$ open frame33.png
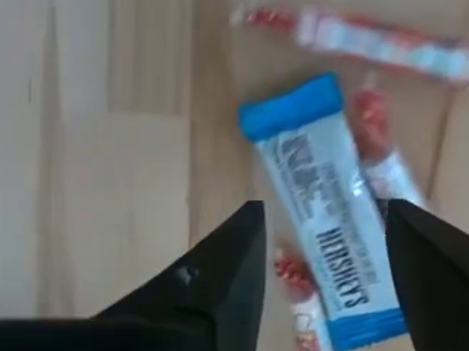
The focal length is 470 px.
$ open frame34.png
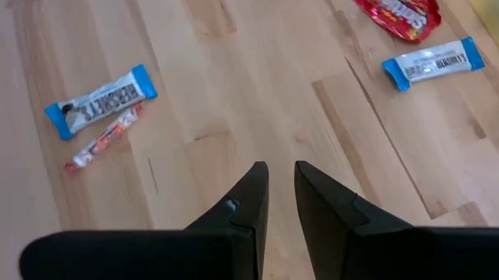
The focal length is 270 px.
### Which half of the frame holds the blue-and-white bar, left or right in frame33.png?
Right

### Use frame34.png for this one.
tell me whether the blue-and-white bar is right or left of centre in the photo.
Left

